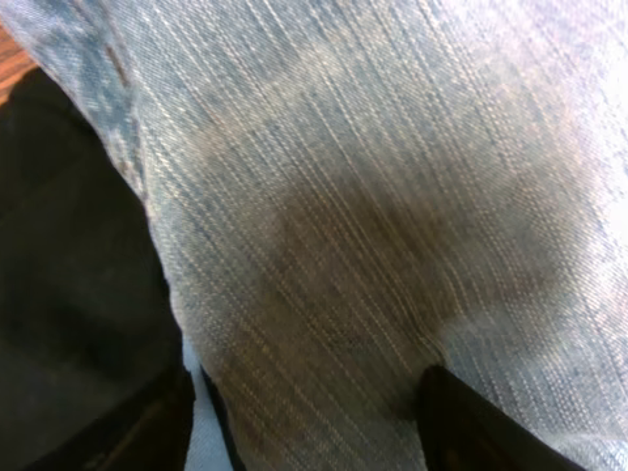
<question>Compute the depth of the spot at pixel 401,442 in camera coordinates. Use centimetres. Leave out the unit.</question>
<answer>9.5</answer>
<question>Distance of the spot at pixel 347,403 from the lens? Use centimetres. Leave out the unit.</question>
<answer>9.1</answer>
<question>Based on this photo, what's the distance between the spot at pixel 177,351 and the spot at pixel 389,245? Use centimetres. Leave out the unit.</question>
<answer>7.3</answer>
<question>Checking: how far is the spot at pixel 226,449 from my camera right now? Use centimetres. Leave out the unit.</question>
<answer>11.5</answer>
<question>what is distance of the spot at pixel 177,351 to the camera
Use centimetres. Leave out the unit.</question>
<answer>12.3</answer>
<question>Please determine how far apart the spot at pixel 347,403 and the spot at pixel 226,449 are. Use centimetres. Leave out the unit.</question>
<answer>4.5</answer>
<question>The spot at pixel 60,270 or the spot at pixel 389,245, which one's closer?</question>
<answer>spot at pixel 389,245</answer>
